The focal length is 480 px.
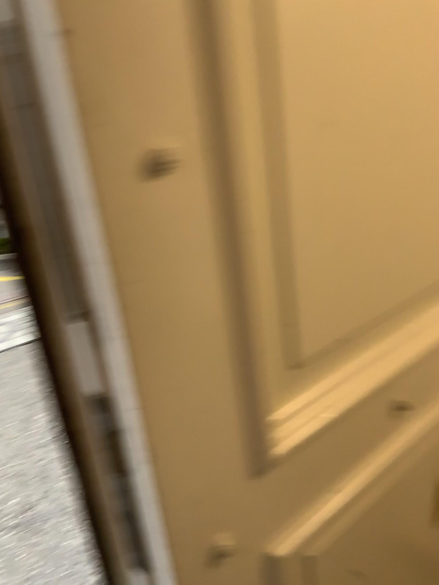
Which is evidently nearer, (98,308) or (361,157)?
(98,308)

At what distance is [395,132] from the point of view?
54 centimetres

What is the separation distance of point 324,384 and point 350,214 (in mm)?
227

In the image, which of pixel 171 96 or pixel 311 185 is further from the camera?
pixel 311 185

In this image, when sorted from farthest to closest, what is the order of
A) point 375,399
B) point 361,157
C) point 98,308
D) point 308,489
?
point 308,489
point 375,399
point 361,157
point 98,308

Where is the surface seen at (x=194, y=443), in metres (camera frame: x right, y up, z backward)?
(-0.02, -0.15, -0.48)

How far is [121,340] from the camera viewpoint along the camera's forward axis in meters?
0.44

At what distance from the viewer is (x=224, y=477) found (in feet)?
1.67

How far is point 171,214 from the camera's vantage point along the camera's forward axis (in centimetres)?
43

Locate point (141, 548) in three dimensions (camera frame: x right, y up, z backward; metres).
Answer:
(-0.08, -0.29, -0.53)

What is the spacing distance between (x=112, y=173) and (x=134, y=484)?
0.32m

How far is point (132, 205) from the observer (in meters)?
0.39

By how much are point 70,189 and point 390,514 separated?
714 mm

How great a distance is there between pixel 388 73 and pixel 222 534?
54cm

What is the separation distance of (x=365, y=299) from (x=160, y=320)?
0.98 feet

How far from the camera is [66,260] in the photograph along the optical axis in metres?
0.41

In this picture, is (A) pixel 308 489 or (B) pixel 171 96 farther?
(A) pixel 308 489

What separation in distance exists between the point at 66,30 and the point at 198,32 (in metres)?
0.15

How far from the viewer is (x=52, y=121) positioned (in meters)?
0.37

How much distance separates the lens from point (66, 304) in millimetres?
421

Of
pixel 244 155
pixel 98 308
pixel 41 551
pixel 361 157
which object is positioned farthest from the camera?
pixel 41 551

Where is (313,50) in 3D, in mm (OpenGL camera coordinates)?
(110, 274, -561)

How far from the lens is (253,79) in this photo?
46 cm
